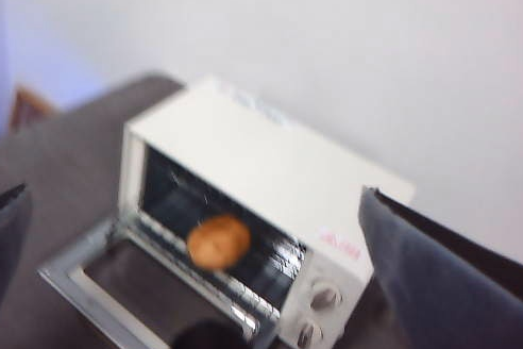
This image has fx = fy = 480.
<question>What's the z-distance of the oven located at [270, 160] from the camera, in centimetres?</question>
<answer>65.2 centimetres</answer>
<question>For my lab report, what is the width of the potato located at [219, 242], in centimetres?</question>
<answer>8.4 centimetres</answer>
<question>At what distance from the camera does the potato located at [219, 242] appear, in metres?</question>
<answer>0.606 metres</answer>
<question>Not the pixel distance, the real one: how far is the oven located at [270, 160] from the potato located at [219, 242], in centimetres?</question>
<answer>13.0 centimetres</answer>
